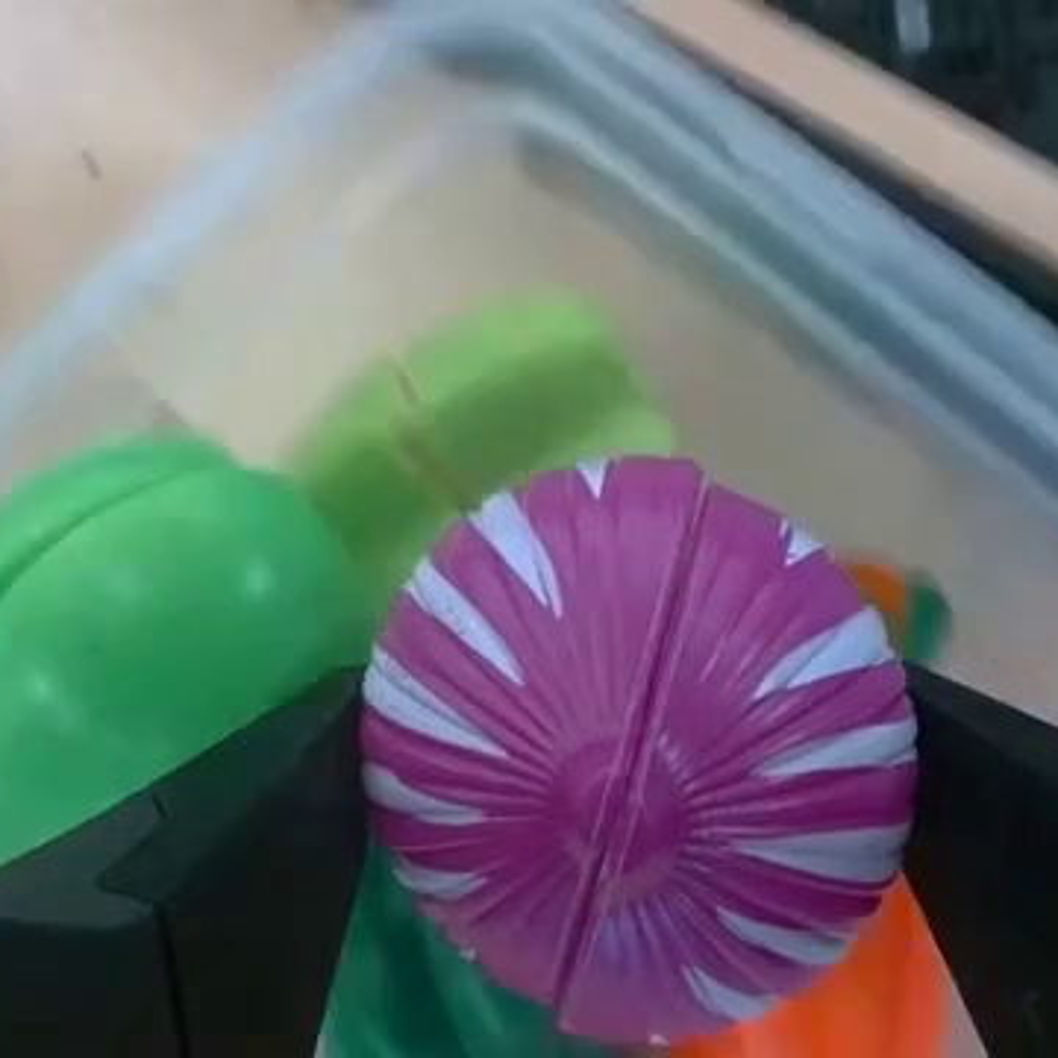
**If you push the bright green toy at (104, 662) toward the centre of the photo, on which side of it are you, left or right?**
left

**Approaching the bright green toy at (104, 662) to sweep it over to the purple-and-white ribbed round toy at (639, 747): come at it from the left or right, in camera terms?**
left

